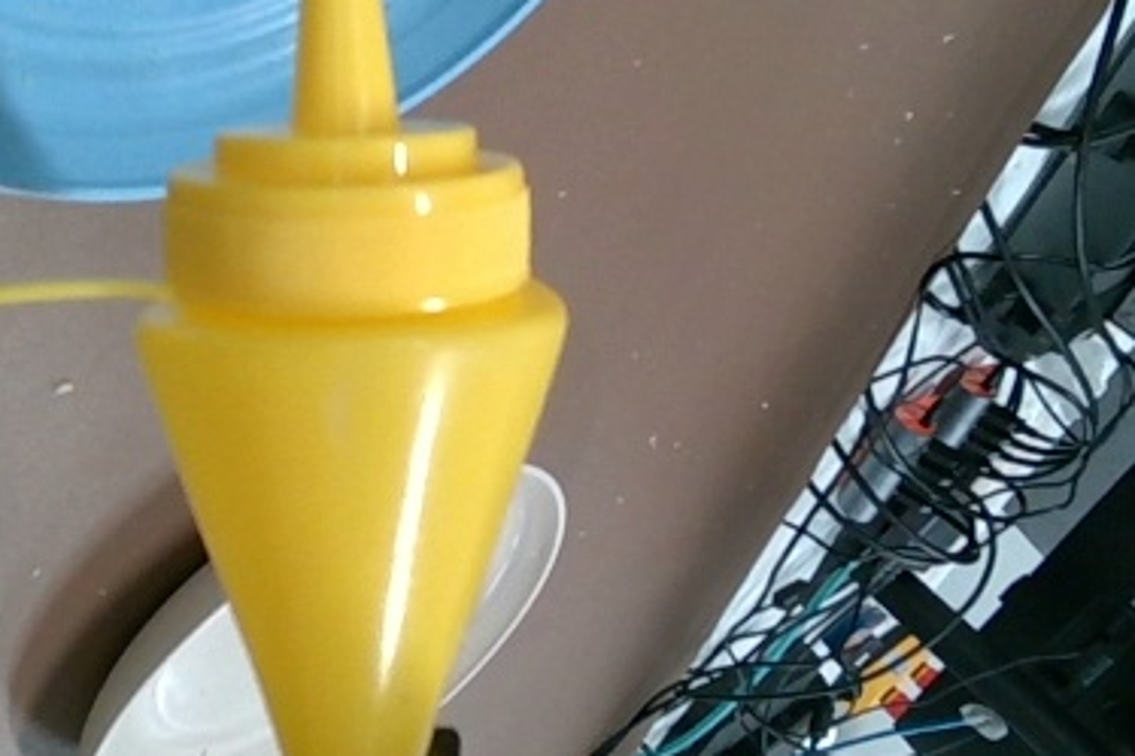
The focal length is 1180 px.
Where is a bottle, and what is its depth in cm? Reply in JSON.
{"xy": [353, 341], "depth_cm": 10.9}
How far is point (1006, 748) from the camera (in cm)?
88.2
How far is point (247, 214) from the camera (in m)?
0.112
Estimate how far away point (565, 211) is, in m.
0.361
